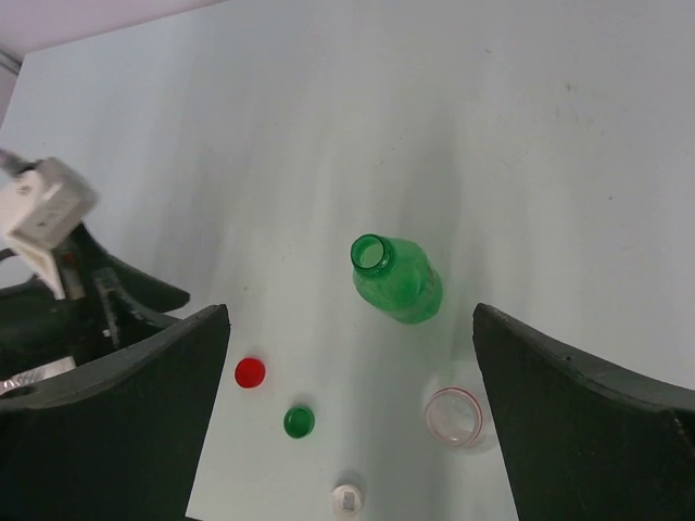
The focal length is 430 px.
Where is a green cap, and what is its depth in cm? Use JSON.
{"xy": [300, 417], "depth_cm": 43.3}
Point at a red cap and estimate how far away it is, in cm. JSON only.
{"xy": [250, 373], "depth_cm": 46.4}
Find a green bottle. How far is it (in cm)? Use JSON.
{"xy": [394, 277], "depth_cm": 30.0}
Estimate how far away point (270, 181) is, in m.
0.529
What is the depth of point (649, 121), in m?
0.399
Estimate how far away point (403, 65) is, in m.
0.508
